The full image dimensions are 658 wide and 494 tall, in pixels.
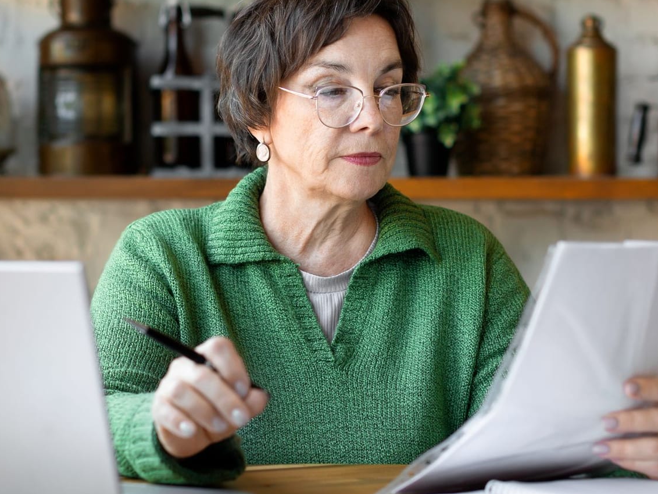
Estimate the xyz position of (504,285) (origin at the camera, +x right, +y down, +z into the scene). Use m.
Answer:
(0.26, 0.06, 1.58)

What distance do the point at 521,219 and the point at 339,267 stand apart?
4.23 ft

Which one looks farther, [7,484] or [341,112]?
[341,112]

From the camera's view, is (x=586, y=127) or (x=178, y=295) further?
(x=586, y=127)

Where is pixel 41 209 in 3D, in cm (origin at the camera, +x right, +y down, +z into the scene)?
(-74, -10, 268)

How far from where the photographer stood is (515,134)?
98.8 inches

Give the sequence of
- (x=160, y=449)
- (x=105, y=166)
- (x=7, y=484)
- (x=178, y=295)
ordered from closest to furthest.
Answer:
(x=7, y=484) → (x=160, y=449) → (x=178, y=295) → (x=105, y=166)

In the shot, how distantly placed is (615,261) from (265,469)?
0.49 meters

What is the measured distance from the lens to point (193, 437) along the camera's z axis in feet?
3.26

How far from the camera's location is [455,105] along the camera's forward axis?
2.44m

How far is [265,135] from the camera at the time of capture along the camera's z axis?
163 centimetres

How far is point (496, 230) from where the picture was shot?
9.07ft

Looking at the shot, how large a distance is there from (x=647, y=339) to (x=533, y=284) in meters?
1.77

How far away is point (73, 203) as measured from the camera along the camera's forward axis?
2683 mm

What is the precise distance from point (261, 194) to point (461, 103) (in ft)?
3.12

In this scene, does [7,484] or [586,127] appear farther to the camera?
[586,127]

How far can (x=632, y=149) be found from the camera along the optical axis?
2541 mm

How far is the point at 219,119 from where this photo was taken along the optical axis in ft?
8.03

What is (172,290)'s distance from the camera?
144cm

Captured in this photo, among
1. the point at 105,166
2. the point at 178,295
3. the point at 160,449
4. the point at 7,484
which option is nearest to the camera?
the point at 7,484

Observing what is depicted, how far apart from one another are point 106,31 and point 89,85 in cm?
13

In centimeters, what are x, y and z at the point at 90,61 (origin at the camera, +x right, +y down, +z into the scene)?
(-56, -43, 243)

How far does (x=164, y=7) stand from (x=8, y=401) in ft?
6.08
